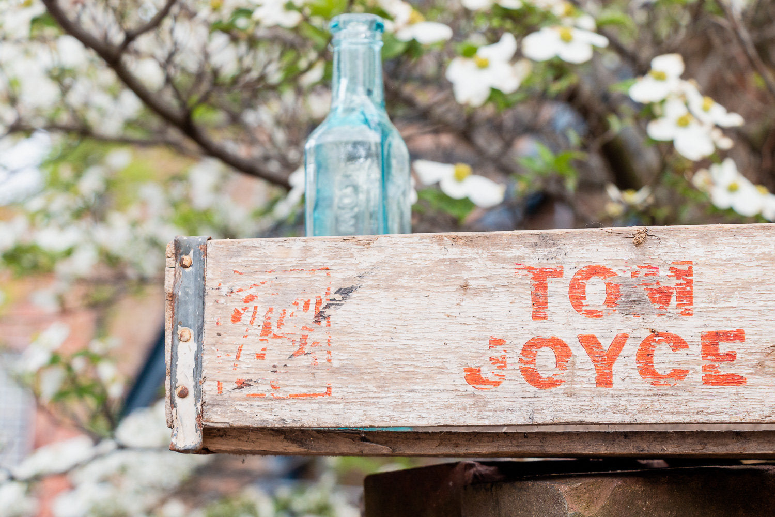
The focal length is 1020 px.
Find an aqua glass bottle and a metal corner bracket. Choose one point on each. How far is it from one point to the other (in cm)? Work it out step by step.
Aqua glass bottle: at (357, 144), depth ~ 60.4 cm
Metal corner bracket: at (187, 343), depth ~ 51.1 cm
Difference across the image ~ 13.7 cm
Depth difference = 60.4 - 51.1 = 9.3 cm
Distance = sqrt(difference across the image**2 + depth difference**2) = sqrt(13.7**2 + 9.3**2) = 16.6 cm
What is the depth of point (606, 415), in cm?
49.3
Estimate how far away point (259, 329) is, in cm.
50.8
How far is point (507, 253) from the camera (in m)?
0.51
